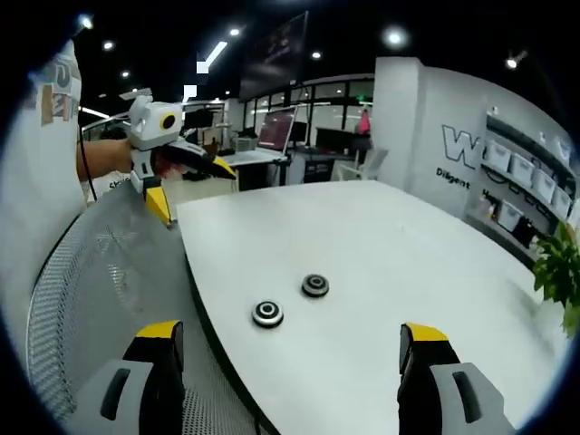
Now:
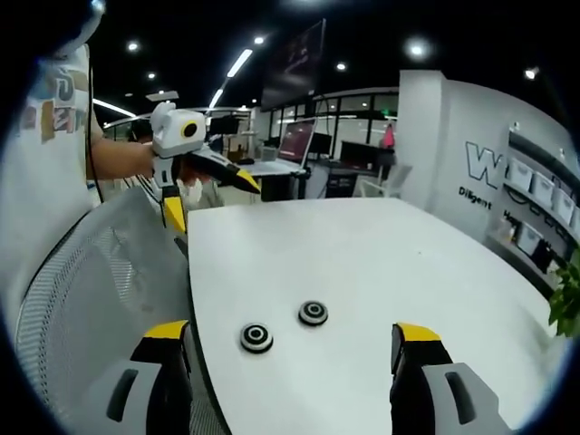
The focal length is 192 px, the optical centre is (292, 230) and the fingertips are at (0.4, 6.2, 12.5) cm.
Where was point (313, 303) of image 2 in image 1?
[314, 276]
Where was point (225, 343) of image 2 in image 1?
[238, 320]
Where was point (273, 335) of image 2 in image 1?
[283, 309]
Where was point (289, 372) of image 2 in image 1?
[303, 342]
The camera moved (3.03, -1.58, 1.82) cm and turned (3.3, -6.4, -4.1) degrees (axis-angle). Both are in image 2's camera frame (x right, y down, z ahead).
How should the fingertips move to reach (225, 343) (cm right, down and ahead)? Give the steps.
In image 1: (238, 320)
Lens distortion: too large to triangulate
Depth by eye ≈ 21.2 cm
Right of the camera ≈ -8.9 cm
Down from the camera ≈ 15.0 cm
From the fingertips = (right, down, depth) − fingertips = (-8.9, 15.0, 21.2) − (0.4, 6.2, 12.5) = (-9.3, 8.8, 8.7) cm
Between the fingers? no
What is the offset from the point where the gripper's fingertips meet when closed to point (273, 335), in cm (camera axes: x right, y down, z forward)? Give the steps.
In image 1: (283, 309)
Lens distortion: significant, but it mostly cancels in the depth
Corrected for the turn = (283, 309) rotated by (-3.3, 6.4, 4.1) degrees = (298, 322)
Shift in x = 298 − 273 = 25 px
Pixels from centre = 298 − 292 = 6 px
Depth = (focal length × move right − pixels from centre × move ahead) / shift = (192 × 3.03 − 6 × 1.82) / 25 = (581.76 − 10.92) / 25 = 570.84 / 25 = 22.8 cm
Right of the camera ≈ -2.4 cm
Down from the camera ≈ 14.0 cm
From the fingertips = (right, down, depth) − fingertips = (-2.4, 14.0, 22.8) − (0.4, 6.2, 12.5) = (-2.8, 7.8, 10.3) cm
Between the fingers? no
